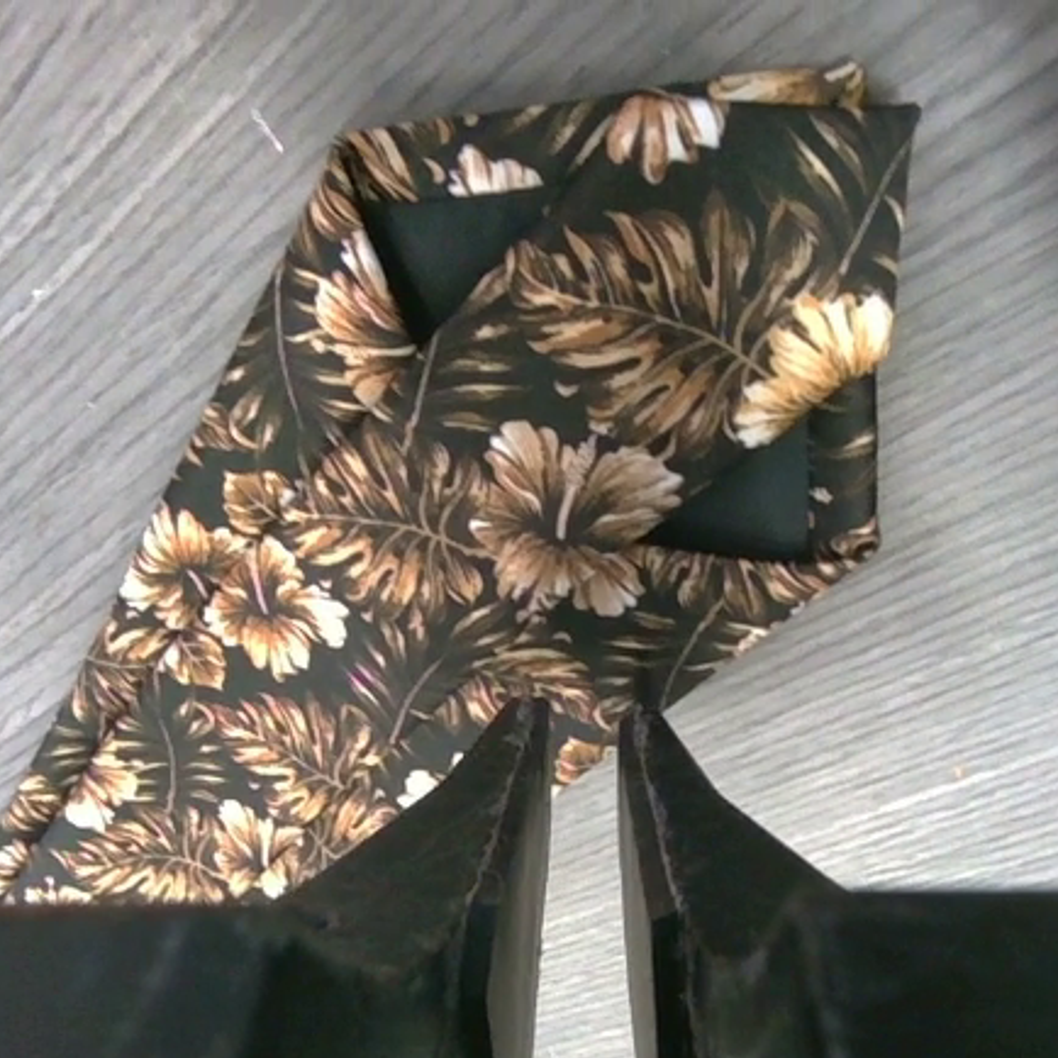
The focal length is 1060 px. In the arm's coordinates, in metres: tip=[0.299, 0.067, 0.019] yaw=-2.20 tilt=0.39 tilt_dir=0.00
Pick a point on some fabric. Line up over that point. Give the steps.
Fabric: pixel (518, 493)
Spot straight below the gripper: (582, 721)
Gap right in the picture ≈ -0.008 m
Gap up in the picture ≈ 0.036 m
Picture right, in the arm's axes = (cos(yaw), sin(yaw)) = (cos(-2.20), sin(-2.20)) = (-0.589, -0.808)
Picture up, in the arm's axes = (-sin(yaw), cos(yaw)) = (0.808, -0.589)
Move = gap right × picture right + gap up × picture up = -0.008 × (-0.589, -0.808) + 0.036 × (0.808, -0.589) = (0.034, -0.015) m
New position = tip + move = (0.299, 0.067) + (0.034, -0.015) = (0.333, 0.052) m
Length of the move = √(0.034² + (-0.015)²) = 0.037 m
Already lined up (within 0.02 m)? 0.037 ≥ 0.02, so no
